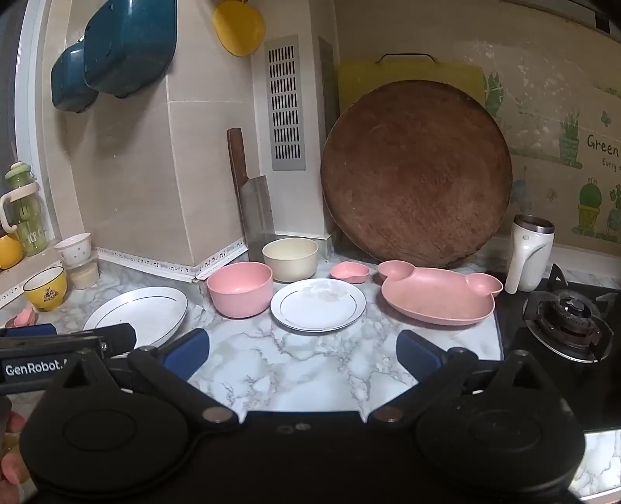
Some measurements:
In the actual world, point (460, 117) is how far from point (87, 253) in m?

The real-world distance between point (460, 117) and point (87, 253) is approximately 0.874 m.

Compute the depth of point (269, 47) in camera coordinates. (in m)

Point (269, 47) sits 0.487 m from the camera.

Tell me which of point (87, 253) and point (165, 77) is more distant from the lens.

Out of point (87, 253) and point (165, 77), the one further from the camera is point (87, 253).

depth of point (153, 295)
(in m)

Judging by eye, point (153, 295) is 0.504 m from the camera.

